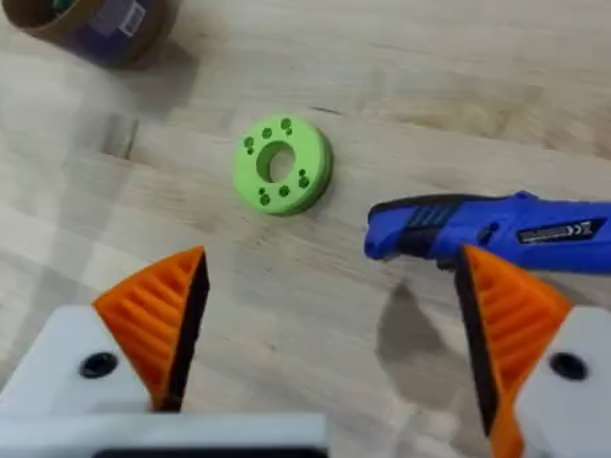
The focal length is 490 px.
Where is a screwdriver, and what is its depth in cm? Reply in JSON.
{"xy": [591, 238], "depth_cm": 30.2}
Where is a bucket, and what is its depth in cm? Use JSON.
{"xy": [111, 31], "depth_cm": 48.0}
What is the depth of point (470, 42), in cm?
39.5
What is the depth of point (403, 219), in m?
0.35
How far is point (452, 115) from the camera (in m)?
0.39
